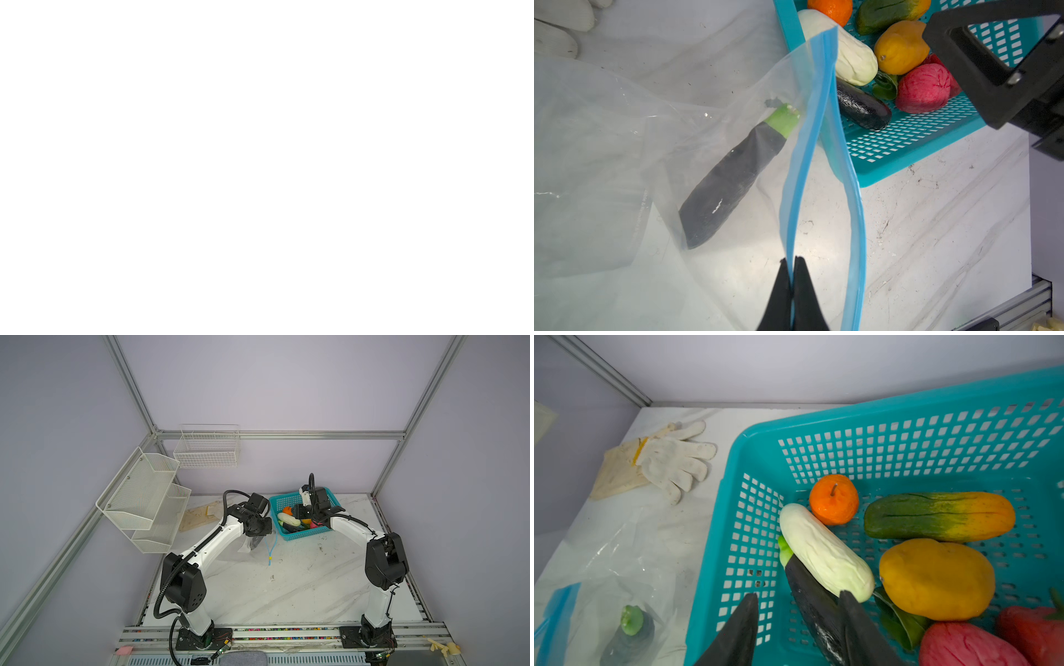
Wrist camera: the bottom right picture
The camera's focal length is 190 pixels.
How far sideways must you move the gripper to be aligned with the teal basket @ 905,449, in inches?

Roughly 5 inches to the right for the teal basket @ 905,449.

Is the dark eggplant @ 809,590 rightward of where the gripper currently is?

Yes.

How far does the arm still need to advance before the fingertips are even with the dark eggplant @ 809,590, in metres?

That'd be 0.07 metres.

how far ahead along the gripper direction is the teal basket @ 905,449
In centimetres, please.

Roughly 13 centimetres ahead of the tips.

